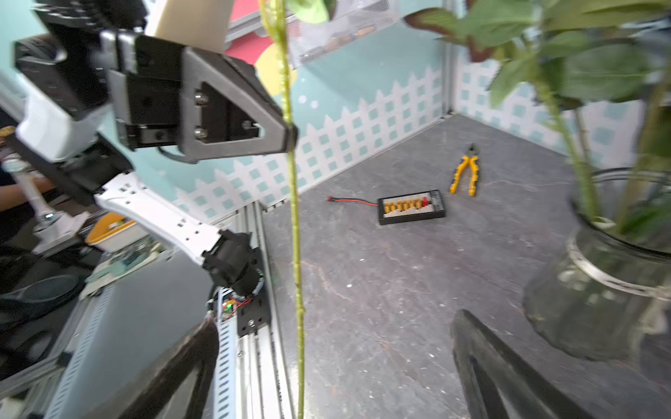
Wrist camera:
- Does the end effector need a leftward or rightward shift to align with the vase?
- Right.
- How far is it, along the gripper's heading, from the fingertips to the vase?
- About 11.8 cm.
